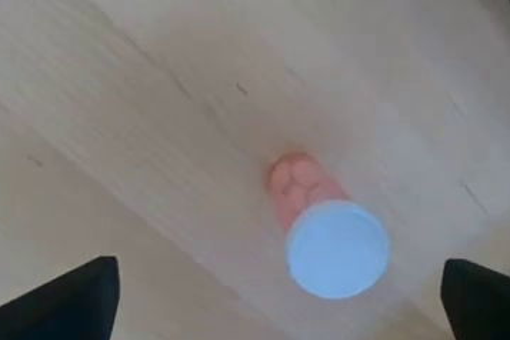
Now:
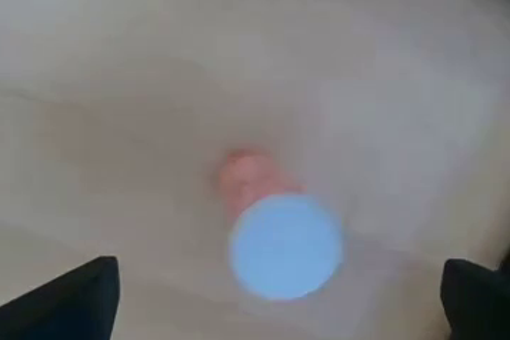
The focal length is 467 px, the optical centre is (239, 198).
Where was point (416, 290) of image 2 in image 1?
[407, 336]
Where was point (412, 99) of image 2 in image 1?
[465, 162]
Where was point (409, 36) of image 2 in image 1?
[483, 106]
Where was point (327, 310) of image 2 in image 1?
[323, 328]
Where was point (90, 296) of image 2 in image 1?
on the gripper
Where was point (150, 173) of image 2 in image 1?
[215, 150]
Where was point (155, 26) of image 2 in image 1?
[269, 20]
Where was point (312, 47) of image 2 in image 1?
[397, 87]
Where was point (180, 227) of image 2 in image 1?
[222, 208]
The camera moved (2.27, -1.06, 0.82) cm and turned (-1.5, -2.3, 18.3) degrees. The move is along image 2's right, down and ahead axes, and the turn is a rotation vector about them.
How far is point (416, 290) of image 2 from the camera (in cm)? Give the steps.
Same point in image 1: (407, 336)
Lens distortion: small
Corrected for the turn = (407, 336) rotated by (1.5, 2.3, -18.3) degrees = (461, 262)
Shift in x = 461 - 416 = 45 px
Pixels from centre = 461 - 239 = 222 px
Depth = (focal length * move right - pixels from centre * move ahead) / shift = (467 * 2.27 - 222 * 0.82) / 45 = (1060.09 - 182.04) / 45 = 878.05 / 45 = 19.5 cm
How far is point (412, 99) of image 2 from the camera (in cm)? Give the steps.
Same point in image 1: (465, 162)
Lens distortion: small
Corrected for the turn = (465, 162) rotated by (1.5, 2.3, -18.3) degrees = (464, 75)
Shift in x = 464 - 412 = 52 px
Pixels from centre = 464 - 239 = 225 px
Depth = (focal length * move right - pixels from centre * move ahead) / shift = (467 * 2.27 - 225 * 0.82) / 52 = (1060.09 - 184.5) / 52 = 875.59 / 52 = 16.8 cm
